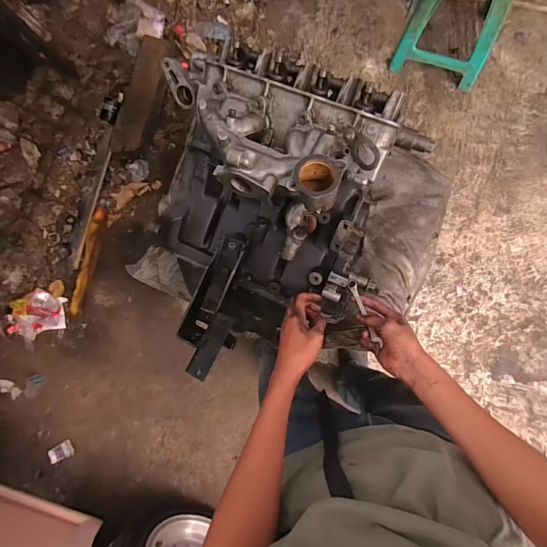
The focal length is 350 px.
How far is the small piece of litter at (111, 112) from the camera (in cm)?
131.8
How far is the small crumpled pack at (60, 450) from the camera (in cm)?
134.9
